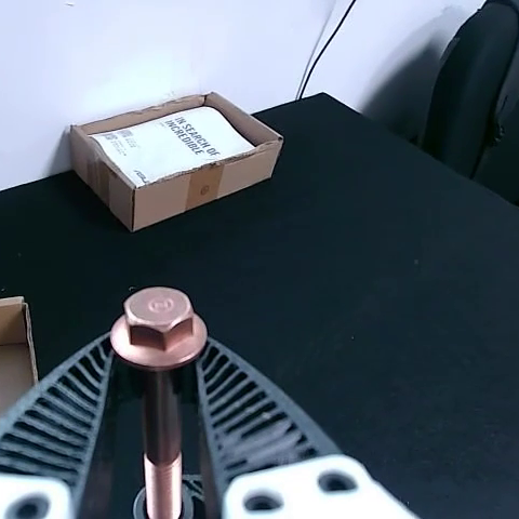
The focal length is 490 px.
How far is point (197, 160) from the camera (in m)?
0.525
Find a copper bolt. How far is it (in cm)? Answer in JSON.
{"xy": [159, 335], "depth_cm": 11.1}
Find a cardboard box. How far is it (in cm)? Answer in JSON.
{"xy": [143, 205], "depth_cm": 48.0}
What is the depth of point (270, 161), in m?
0.569
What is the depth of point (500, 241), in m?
0.553
